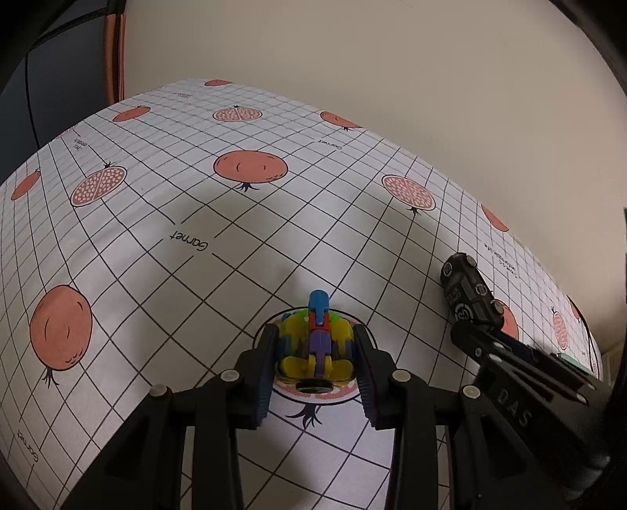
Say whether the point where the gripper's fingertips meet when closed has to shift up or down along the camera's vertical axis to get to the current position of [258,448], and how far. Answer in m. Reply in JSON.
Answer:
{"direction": "down", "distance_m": 0.054}

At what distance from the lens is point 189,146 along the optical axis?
0.215 m

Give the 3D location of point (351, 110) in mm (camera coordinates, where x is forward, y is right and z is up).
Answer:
(342, 67, 272)

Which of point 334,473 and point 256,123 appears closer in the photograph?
point 334,473

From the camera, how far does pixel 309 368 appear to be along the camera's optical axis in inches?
3.56

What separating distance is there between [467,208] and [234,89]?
1.504ft

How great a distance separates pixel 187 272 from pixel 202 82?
49.5cm

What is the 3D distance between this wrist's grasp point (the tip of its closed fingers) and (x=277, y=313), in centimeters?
2.4

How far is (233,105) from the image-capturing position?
300mm

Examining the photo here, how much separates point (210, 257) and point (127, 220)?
0.085m

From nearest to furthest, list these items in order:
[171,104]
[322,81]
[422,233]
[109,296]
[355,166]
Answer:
1. [109,296]
2. [422,233]
3. [355,166]
4. [171,104]
5. [322,81]

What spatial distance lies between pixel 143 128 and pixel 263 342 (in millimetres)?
335

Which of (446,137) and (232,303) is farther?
(446,137)

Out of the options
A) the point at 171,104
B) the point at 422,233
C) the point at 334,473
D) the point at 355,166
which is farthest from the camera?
the point at 171,104

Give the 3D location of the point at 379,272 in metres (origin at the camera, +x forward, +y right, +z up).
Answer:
(0.176, 0.050, -0.001)

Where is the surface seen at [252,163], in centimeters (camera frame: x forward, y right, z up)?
(21.5, -5.8, 10.4)

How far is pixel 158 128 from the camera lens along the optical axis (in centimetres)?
23.0

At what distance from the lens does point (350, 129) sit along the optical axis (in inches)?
12.57

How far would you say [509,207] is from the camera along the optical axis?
296 millimetres

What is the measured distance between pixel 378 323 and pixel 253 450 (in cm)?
10.8

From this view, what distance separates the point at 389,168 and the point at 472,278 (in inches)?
7.40

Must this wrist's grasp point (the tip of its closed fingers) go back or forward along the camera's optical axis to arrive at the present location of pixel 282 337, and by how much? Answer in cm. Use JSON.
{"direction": "back", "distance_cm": 2.3}

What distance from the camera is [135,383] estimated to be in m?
0.093

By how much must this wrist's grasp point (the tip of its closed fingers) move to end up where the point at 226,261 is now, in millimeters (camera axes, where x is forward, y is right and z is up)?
(20, -56, 41)

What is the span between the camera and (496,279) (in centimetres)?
21.5

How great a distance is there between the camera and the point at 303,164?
9.14 inches

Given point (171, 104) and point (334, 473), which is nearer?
point (334, 473)
